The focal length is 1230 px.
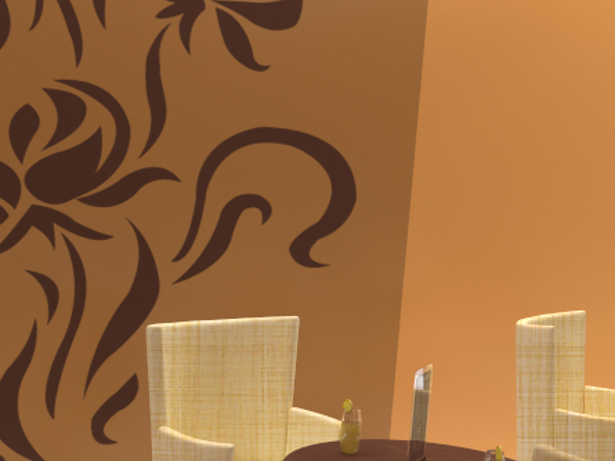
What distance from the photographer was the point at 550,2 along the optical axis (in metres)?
6.12

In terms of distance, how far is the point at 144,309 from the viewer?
493 centimetres

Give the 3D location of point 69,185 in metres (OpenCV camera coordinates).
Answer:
(-0.90, -0.17, 4.68)

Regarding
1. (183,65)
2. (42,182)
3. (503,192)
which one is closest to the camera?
(42,182)

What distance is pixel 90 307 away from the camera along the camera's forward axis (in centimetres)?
478

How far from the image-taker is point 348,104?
5.43m

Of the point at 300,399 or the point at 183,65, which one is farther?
the point at 300,399

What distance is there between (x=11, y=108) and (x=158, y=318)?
105 cm

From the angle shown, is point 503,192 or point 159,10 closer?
point 159,10

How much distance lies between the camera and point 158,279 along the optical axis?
4.95 m

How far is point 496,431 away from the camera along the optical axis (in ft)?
20.4

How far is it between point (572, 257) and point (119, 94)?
9.11 feet

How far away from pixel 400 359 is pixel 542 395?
2.95 ft

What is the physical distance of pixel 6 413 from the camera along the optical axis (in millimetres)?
4624

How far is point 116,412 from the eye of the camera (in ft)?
16.1

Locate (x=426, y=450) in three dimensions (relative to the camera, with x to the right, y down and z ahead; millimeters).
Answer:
(401, 743, 4134)

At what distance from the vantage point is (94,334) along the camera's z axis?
189 inches

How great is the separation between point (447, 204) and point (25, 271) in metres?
2.14

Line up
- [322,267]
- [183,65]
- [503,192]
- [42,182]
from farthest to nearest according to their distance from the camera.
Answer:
[503,192]
[322,267]
[183,65]
[42,182]

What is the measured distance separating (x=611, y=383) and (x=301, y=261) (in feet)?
7.47

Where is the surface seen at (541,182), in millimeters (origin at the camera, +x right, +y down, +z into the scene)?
(1189, -243, 6219)

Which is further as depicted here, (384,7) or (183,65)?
(384,7)

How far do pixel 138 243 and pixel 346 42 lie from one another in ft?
4.33
